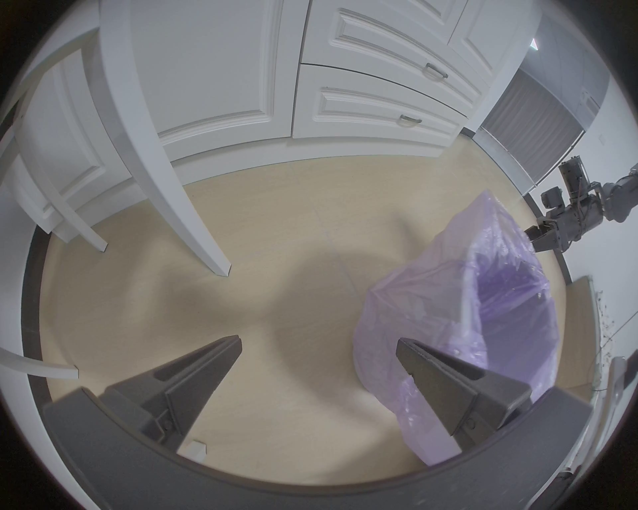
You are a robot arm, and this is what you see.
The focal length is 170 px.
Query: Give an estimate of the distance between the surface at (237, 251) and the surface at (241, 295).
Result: About 9.0 cm, straight-line.
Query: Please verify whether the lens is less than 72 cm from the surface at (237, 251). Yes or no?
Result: yes
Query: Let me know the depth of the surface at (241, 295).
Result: Roughly 28.8 cm.
